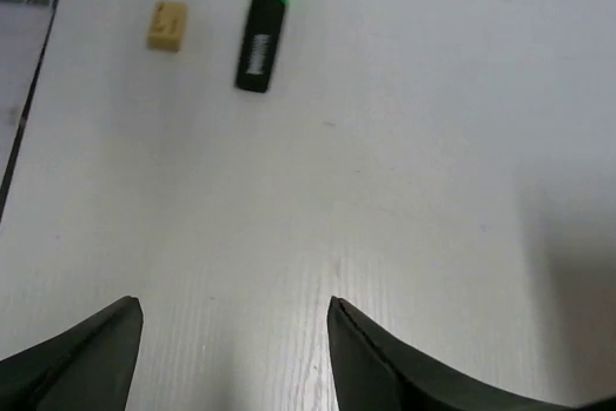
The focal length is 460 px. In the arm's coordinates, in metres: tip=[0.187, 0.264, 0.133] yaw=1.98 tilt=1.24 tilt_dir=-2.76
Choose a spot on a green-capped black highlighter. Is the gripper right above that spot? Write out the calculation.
Green-capped black highlighter: pixel (266, 14)
Where the gripper would land: (225, 359)
Error right in the image: about 0.022 m
Error up in the image: about 0.238 m
Image right, in the arm's axes = (cos(yaw), sin(yaw)) = (cos(1.98), sin(1.98)) = (-0.398, 0.917)
Image up, in the arm's axes = (-sin(yaw), cos(yaw)) = (-0.917, -0.398)
Move = error right * image right + error up * image up = 0.022 * (-0.398, 0.917) + 0.238 * (-0.917, -0.398) = (-0.227, -0.075) m
Goal = tip + move = (0.187, 0.264) + (-0.227, -0.075) = (-0.040, 0.189) m
Length of the move = sqrt((-0.227)^2 + (-0.075)^2) = 0.239 m
Lined up (within 0.02 m)? 0.239 >= 0.02, so no
